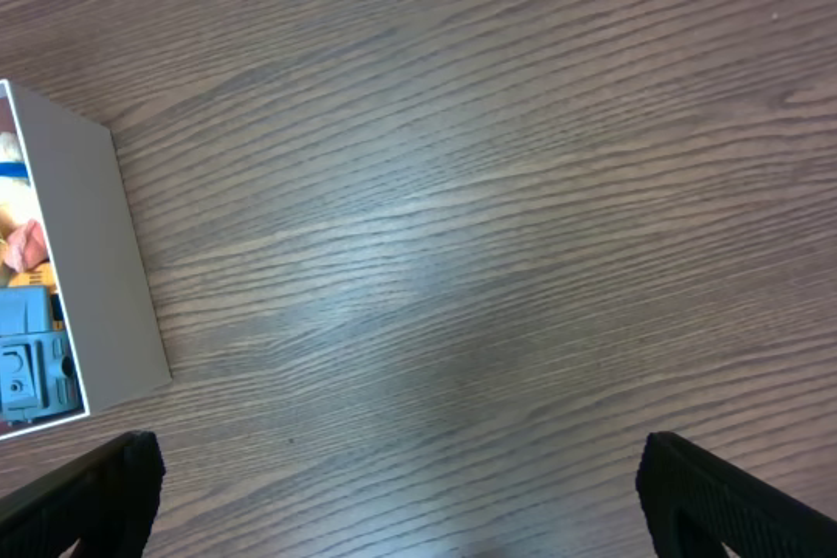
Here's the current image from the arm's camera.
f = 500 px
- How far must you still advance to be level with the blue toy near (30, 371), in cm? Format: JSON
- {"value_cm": 16.9}
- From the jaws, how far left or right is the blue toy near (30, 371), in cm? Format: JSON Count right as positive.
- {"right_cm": -21.3}
